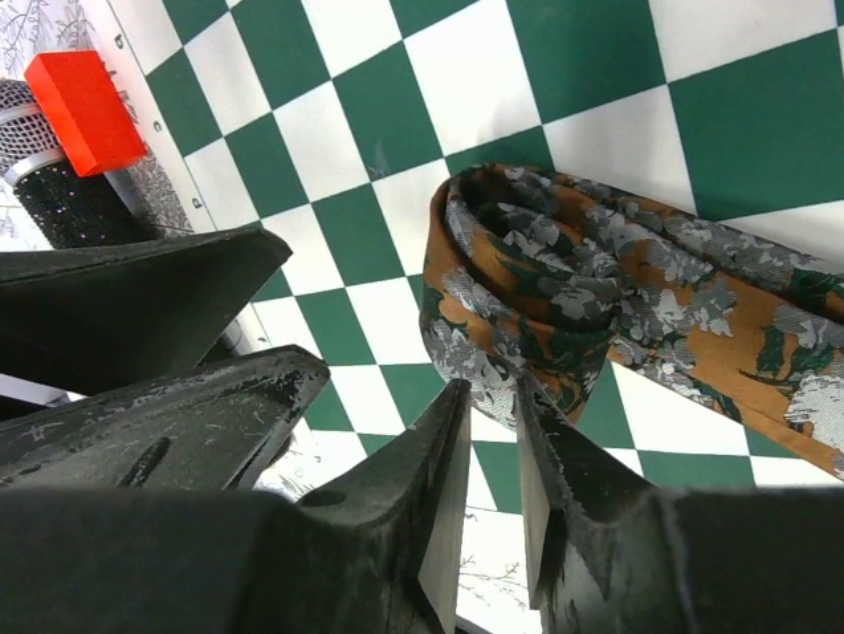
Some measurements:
the microphone distance from fingertips = 10.0 in.
